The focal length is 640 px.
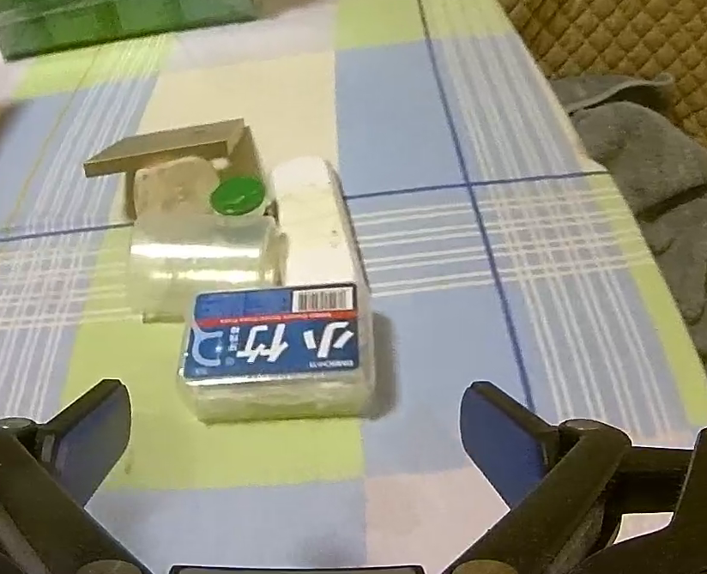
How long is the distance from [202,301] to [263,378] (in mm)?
53

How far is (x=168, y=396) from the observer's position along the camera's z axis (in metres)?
0.29

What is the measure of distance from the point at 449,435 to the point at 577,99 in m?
0.55

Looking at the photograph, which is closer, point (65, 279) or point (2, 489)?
point (2, 489)

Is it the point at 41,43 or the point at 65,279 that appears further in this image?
the point at 41,43

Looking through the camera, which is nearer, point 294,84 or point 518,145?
point 518,145

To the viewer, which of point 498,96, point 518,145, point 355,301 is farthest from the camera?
point 498,96

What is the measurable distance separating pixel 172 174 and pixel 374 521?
21.0 cm

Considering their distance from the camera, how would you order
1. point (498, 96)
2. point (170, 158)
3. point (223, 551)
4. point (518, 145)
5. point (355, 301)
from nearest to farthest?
point (223, 551) < point (355, 301) < point (170, 158) < point (518, 145) < point (498, 96)

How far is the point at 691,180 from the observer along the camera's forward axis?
2.102 feet

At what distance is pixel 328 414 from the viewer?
0.28 m

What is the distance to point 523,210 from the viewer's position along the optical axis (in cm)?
35.3

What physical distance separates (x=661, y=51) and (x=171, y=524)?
764mm

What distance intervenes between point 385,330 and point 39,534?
251 millimetres

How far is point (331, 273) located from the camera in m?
0.32

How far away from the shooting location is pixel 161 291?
318 millimetres

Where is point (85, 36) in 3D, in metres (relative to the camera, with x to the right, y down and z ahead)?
(-0.245, -0.229, 0.522)

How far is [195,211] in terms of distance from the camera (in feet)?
1.12

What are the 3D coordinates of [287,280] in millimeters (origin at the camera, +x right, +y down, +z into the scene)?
(-33, -3, 317)

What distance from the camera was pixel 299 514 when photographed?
0.25m

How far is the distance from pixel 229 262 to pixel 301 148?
124 millimetres

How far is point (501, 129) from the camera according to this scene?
1.319 ft

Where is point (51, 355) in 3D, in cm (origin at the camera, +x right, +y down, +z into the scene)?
(-15.8, 3.8, 31.2)
